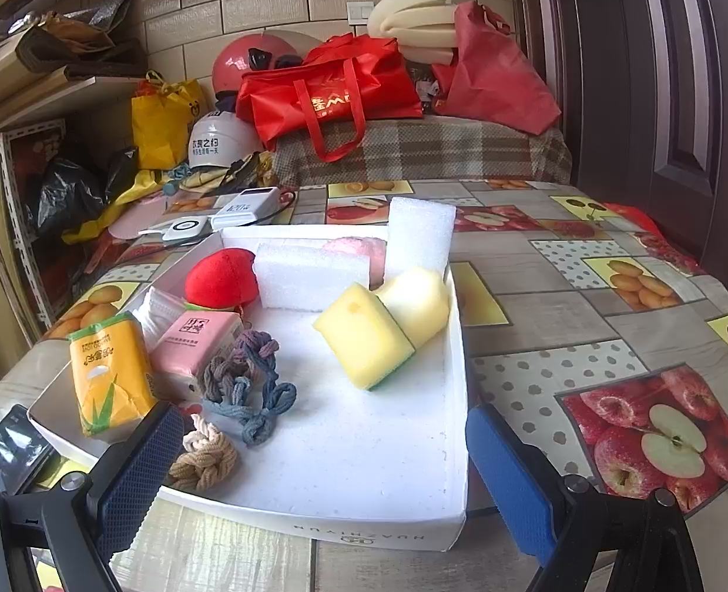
Along the optical axis, the power bank at x=250, y=201 lies beyond the yellow pack at x=111, y=377 by 0.329 m.
Along the optical axis, the red bag at x=329, y=92 lies beyond the fruit-print tablecloth at x=593, y=304 by 0.388 m.
Along the optical axis, the point at x=549, y=258 lies beyond the point at x=178, y=557 by 0.272 m.
Along the optical axis, the paler sponge at x=420, y=304 lies beyond the point at x=372, y=330 by 0.034 m.
